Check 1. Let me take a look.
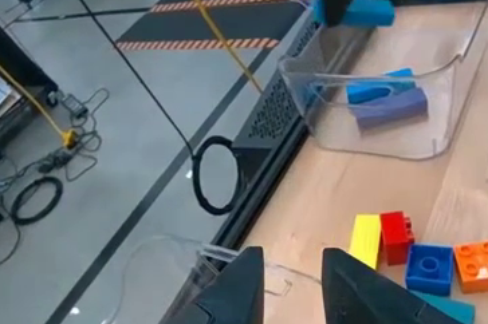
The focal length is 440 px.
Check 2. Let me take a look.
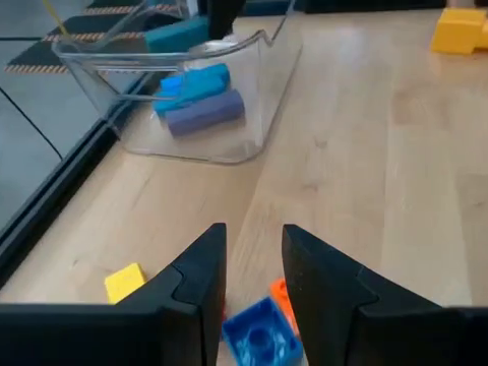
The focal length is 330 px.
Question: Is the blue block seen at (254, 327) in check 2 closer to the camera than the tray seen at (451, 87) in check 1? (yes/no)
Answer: Yes

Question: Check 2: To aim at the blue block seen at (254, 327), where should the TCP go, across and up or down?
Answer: 0.6 centimetres right, then 7.3 centimetres down

